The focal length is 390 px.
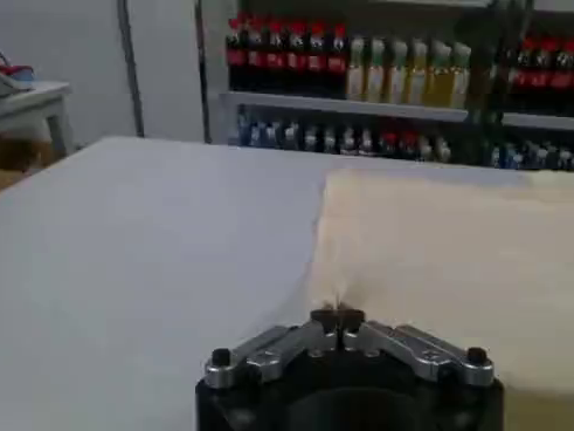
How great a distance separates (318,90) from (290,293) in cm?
116.6

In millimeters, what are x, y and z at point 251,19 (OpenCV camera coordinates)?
(-127, -721, 1439)

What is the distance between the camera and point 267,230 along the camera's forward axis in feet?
1.468

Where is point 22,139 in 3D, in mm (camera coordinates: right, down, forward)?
(-1491, -426, 2284)

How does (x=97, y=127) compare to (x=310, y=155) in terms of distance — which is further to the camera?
(x=97, y=127)

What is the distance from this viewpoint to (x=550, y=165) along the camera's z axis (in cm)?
133.8

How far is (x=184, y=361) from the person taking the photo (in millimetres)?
285

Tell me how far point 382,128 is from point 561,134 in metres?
0.700

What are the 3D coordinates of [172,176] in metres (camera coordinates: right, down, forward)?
(-0.164, -0.056, 0.571)

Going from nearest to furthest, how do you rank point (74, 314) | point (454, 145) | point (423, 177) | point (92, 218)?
point (74, 314), point (92, 218), point (423, 177), point (454, 145)

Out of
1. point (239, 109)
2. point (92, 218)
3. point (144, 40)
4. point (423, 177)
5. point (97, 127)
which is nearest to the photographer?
point (92, 218)

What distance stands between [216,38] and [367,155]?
2.176 feet

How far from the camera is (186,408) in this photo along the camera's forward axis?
0.251 metres

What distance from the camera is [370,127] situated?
1.556 m

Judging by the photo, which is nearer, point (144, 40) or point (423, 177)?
point (423, 177)

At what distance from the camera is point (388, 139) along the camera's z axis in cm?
141.8

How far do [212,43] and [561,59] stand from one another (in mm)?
1170

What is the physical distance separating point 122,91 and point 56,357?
2.104 metres

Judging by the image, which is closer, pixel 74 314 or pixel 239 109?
pixel 74 314

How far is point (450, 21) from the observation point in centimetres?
147.4

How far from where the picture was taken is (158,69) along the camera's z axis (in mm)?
2037

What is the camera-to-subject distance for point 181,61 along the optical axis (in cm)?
200.2

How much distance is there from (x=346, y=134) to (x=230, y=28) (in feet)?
1.841
